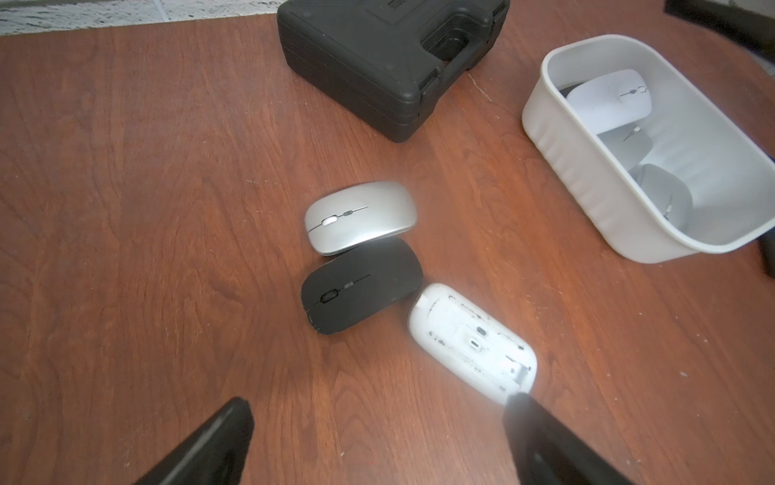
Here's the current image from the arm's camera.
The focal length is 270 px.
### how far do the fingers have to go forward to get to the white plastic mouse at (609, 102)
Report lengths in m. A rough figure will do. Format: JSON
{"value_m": 0.27}

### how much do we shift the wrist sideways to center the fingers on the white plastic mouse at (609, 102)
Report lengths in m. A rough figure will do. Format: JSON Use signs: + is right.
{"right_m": 0.25}

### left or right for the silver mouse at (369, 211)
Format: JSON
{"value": "left"}

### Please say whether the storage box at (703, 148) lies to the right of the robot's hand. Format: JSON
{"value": true}

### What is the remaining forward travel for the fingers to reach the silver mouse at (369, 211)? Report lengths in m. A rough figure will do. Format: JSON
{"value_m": 0.18}

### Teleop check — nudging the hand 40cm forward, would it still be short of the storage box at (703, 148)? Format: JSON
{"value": false}

